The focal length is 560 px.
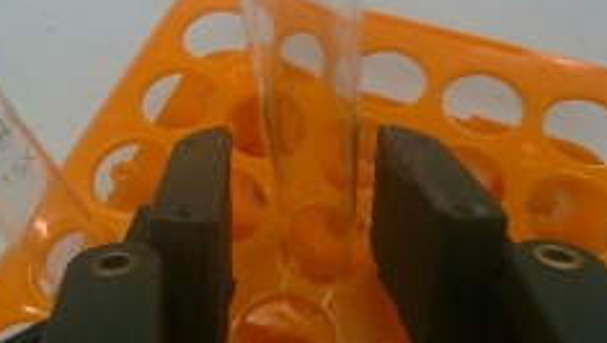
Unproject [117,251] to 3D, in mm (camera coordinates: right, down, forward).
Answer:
(-24, 10, 72)

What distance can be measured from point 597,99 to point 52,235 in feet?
0.397

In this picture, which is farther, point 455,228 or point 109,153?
point 109,153

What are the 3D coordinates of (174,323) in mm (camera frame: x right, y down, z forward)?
(-18, 21, 75)

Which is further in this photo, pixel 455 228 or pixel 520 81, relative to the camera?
pixel 520 81

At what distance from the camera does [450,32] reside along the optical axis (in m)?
0.144

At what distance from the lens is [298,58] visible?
7.2cm

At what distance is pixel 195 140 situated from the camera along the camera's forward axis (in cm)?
9.6

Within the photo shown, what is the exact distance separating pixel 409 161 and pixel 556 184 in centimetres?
5.2

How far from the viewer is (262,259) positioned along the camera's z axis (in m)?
0.113

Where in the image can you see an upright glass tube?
[303,65]

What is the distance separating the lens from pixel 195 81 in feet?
0.454

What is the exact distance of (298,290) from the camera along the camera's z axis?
11.0 centimetres

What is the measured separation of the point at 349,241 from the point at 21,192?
2.34 inches

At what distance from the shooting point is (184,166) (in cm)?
8.6

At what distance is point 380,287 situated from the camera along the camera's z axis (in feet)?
0.362

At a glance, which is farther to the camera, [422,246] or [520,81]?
[520,81]
